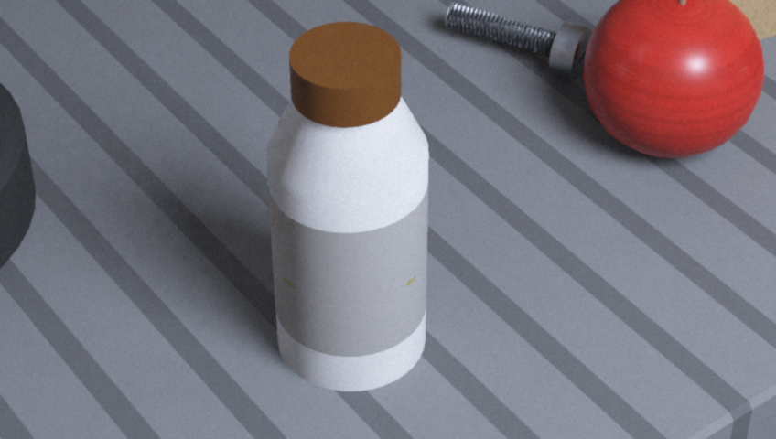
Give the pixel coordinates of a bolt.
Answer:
(526, 37)

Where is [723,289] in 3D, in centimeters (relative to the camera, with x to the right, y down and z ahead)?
(10.6, 2.2, 55.7)

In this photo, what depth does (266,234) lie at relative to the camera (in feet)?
1.891

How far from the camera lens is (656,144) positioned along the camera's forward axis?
1.910ft

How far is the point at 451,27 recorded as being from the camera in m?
0.650

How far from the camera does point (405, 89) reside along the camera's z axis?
634mm

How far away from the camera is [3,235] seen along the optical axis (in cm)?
55.5

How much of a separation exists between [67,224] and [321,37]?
0.479 feet

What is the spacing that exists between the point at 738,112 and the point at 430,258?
112 mm

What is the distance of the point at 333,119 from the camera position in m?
0.466

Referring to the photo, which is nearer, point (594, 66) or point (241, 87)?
point (594, 66)

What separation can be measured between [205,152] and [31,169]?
6.1 cm

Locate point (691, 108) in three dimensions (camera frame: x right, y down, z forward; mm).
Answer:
(98, -36, 570)

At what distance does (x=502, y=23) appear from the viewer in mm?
641

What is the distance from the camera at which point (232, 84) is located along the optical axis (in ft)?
2.087

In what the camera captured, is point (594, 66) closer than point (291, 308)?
No

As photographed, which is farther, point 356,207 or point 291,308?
point 291,308

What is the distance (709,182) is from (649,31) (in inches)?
2.33
